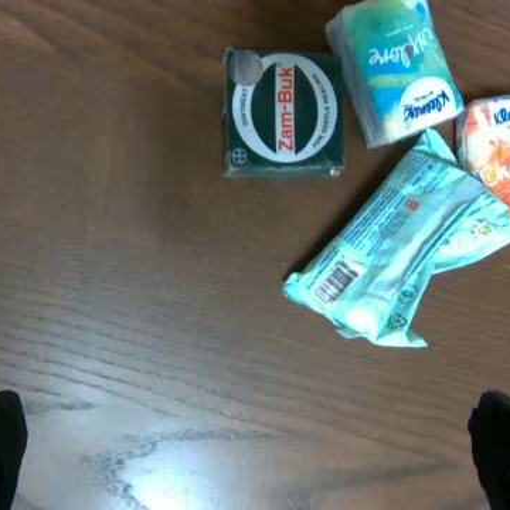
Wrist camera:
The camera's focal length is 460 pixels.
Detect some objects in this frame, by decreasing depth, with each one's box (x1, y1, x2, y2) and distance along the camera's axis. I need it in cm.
1. green Zam-Buk box: [224, 48, 344, 177]; 23.7 cm
2. blue green Kleenex packet: [326, 0, 463, 147]; 23.2 cm

